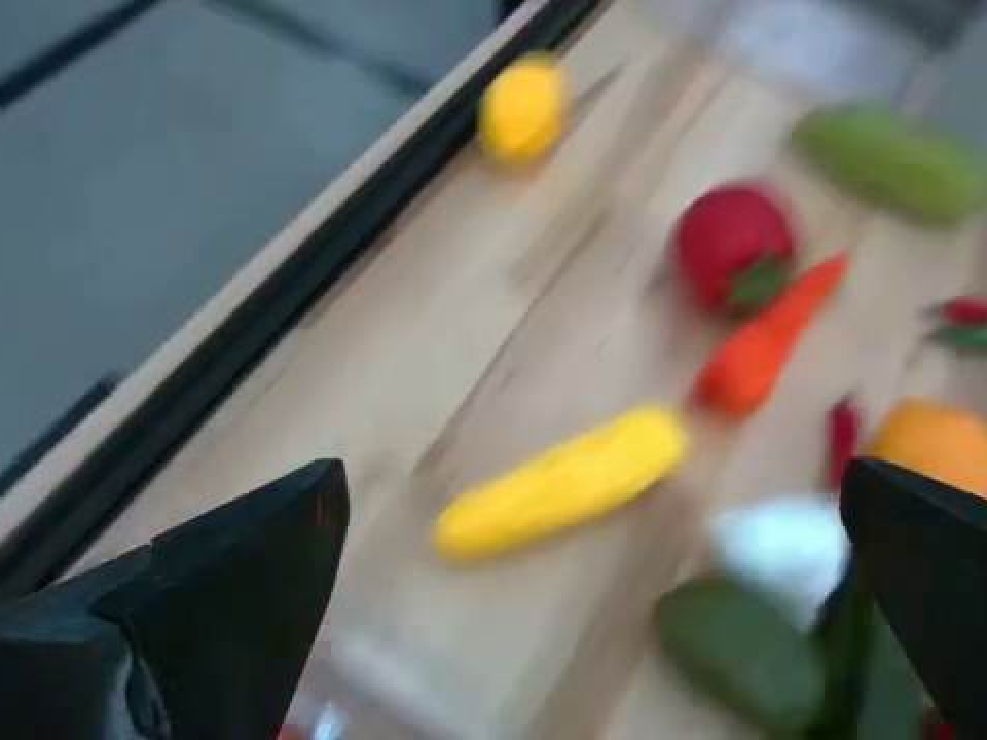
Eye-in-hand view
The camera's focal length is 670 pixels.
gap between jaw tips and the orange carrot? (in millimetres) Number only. 234
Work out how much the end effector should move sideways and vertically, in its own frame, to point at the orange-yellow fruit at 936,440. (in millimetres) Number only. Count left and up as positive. -177, -78
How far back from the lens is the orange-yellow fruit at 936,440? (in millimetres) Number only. 310
